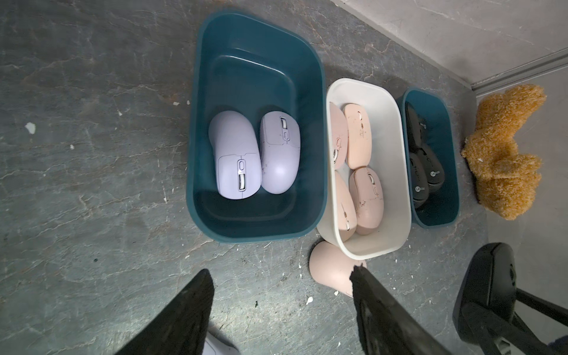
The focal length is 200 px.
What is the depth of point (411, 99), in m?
0.396
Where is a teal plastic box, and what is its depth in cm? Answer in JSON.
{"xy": [259, 69], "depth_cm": 30.1}
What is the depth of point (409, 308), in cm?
39.7
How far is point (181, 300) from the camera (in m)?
0.074
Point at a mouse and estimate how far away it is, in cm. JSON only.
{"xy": [231, 131], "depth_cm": 24.4}
